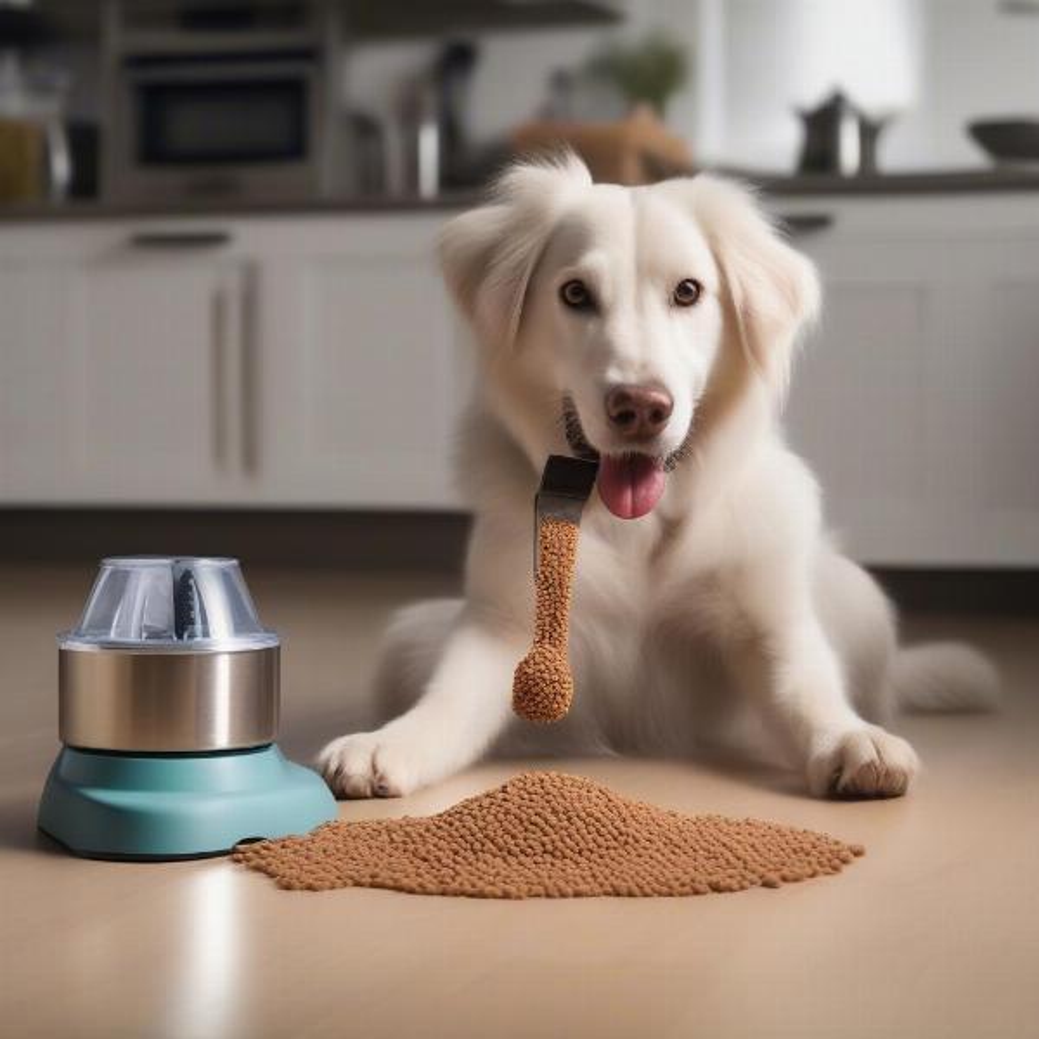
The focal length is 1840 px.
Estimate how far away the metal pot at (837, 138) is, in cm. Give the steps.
Endpoints: (798, 120), (888, 120)
Real size ≈ 26.0 cm
Apparent size = 888 - 798 = 90 px
Depth = focal length · real size / apparent size = 1840 · 26.0 / 90 = 531.6 cm
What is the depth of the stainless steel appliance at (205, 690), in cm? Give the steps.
Endpoints: (186, 557), (186, 858)
Real size ≈ 28.9 cm
Apparent size = 858 - 557 = 301 px
Depth = focal length · real size / apparent size = 1840 · 28.9 / 301 = 176.7 cm
